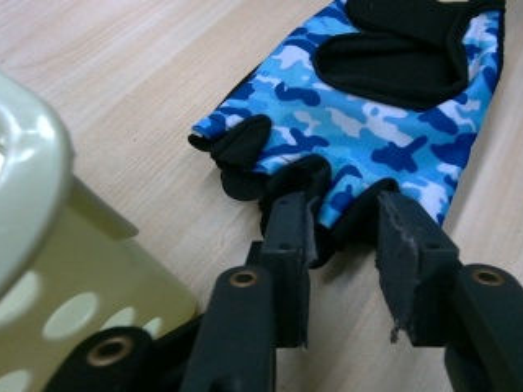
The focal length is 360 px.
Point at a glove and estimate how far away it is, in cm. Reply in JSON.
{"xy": [347, 123], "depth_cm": 12.4}
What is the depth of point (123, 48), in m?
0.178
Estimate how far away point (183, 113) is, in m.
0.155
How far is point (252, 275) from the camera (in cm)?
6.7
